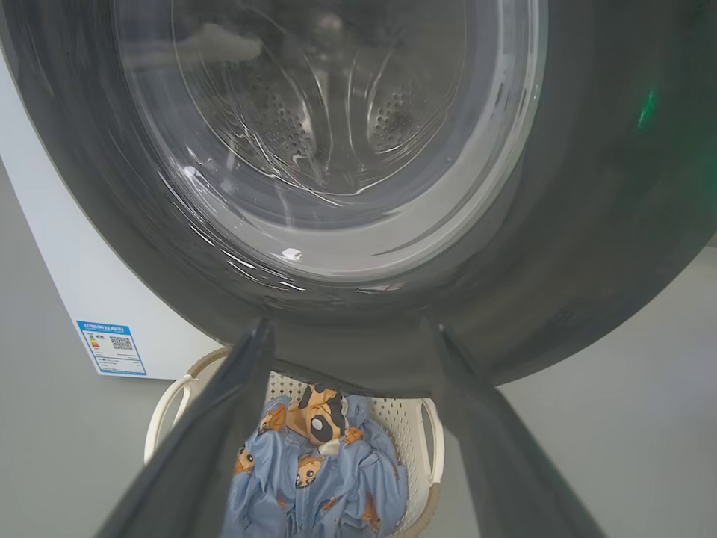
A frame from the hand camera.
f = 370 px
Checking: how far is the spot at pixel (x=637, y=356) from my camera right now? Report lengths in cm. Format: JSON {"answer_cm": 76.4}
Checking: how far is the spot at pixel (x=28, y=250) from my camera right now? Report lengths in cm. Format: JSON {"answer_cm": 72.5}
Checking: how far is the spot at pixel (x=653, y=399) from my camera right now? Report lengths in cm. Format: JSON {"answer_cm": 67.4}
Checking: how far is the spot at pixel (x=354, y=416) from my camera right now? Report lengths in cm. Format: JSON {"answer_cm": 46.9}
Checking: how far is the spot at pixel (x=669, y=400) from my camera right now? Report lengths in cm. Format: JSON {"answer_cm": 67.7}
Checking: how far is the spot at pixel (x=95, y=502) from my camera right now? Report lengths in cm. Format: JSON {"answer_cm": 41.4}
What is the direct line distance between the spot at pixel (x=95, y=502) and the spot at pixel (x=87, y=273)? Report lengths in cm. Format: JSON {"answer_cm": 26.2}
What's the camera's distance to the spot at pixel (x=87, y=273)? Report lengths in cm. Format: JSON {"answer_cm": 41.3}
